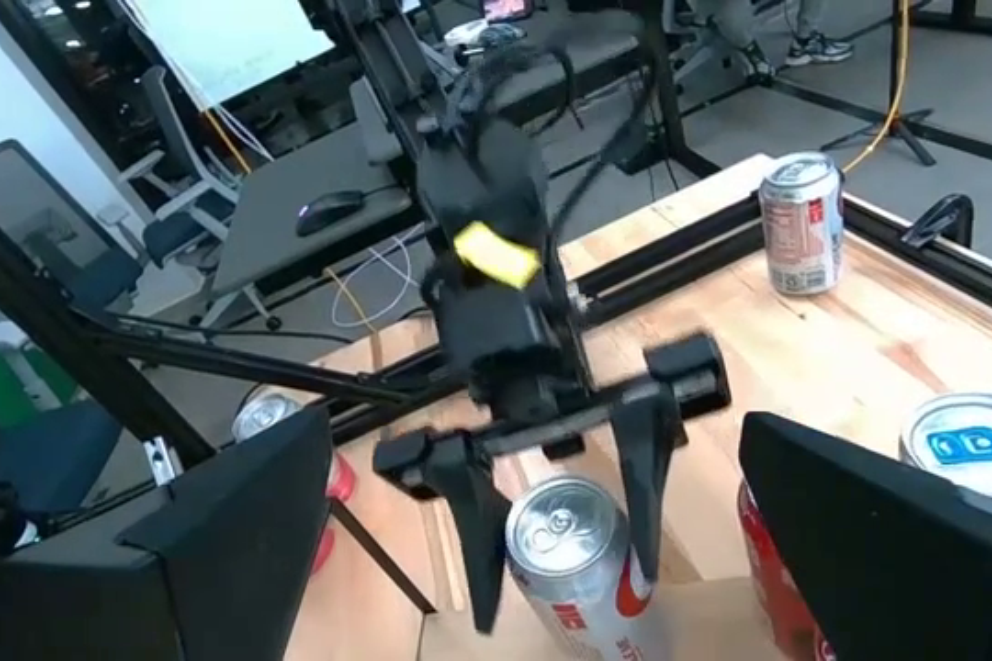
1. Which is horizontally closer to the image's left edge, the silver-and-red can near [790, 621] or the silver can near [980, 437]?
the silver-and-red can
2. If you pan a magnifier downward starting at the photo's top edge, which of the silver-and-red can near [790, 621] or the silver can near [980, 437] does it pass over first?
the silver can
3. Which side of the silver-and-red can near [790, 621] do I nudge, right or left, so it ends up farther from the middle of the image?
left
